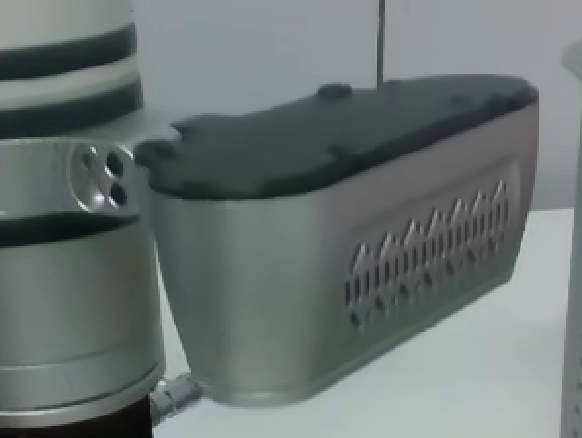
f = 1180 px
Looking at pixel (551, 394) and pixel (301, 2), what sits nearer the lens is pixel (551, 394).
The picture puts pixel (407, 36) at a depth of 80.0 cm.
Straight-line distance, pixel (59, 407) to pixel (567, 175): 63.0 cm.
